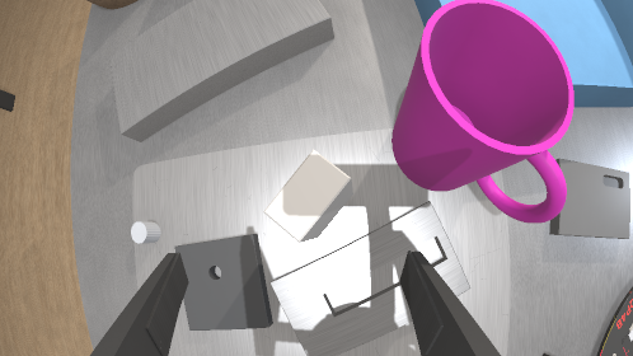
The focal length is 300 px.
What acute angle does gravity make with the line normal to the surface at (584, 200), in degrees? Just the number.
0
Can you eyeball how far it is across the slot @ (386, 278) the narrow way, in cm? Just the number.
1.7
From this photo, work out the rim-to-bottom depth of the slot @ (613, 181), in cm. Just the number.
0.7
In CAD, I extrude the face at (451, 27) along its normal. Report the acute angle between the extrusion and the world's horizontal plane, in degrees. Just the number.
0
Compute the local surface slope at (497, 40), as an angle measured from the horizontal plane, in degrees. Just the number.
90
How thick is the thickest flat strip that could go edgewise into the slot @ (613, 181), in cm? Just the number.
0.9
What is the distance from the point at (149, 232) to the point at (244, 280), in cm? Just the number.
8.6
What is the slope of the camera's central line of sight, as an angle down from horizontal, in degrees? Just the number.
78
